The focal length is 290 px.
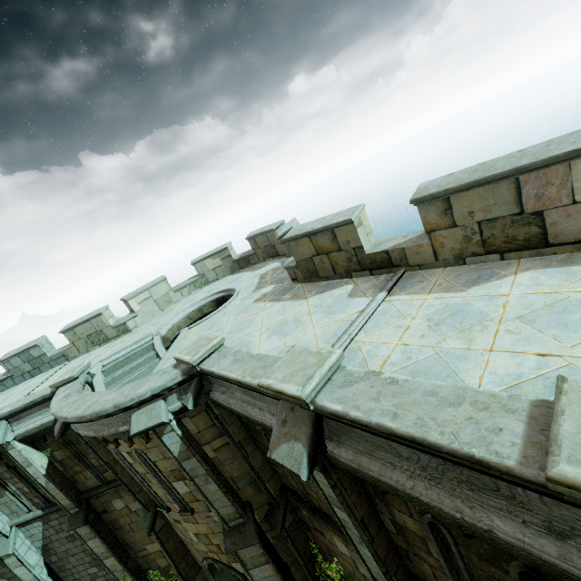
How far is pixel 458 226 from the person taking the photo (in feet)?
16.6

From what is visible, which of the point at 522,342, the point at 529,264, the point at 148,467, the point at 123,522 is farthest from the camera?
the point at 123,522

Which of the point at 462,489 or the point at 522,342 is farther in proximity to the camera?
the point at 522,342

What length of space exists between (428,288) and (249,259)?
10.7 metres

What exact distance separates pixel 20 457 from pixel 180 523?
670cm

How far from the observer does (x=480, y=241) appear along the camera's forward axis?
4961 millimetres

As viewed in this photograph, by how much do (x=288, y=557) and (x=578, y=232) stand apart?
10657 millimetres

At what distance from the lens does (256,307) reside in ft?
28.1

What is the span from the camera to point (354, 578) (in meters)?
7.48

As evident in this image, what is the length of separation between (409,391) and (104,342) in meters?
14.5

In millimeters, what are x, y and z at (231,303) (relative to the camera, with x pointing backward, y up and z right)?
(-10195, -462, -2087)

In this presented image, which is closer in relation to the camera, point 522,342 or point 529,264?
point 522,342

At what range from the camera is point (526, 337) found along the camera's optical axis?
3.28 m

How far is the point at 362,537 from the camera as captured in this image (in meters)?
4.53

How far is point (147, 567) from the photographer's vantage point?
12.7 m

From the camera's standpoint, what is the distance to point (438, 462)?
288 centimetres

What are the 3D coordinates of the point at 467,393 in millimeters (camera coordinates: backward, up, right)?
(-2793, -991, 1706)

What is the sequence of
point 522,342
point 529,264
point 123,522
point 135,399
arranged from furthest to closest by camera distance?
point 123,522 > point 135,399 > point 529,264 > point 522,342

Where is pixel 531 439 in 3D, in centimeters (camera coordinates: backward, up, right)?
(-221, -113, 183)

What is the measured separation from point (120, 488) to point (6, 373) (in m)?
8.52

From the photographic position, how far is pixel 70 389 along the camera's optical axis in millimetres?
9008

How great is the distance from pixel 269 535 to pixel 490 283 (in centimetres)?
895

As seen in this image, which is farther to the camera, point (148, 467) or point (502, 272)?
point (148, 467)
